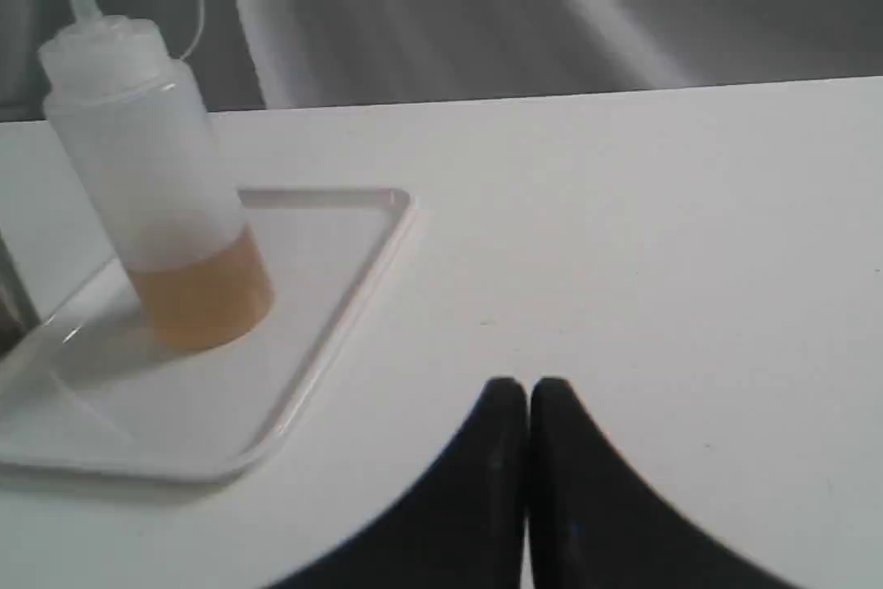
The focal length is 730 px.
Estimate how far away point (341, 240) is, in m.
0.504
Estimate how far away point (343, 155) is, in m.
0.617
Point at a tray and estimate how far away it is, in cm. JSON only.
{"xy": [118, 407], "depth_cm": 38.2}
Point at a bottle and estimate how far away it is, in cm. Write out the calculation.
Position in the image: (125, 113)
Edges: (91, 201), (213, 139)
Size in pixels = √((213 − 91)² + (201 − 139)²) = 137 px
Real size ≈ 6.6 cm
Depth = focal length × real size / size in pixels = 730 × 6.6 / 137 = 35.2 cm
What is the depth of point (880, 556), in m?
0.280
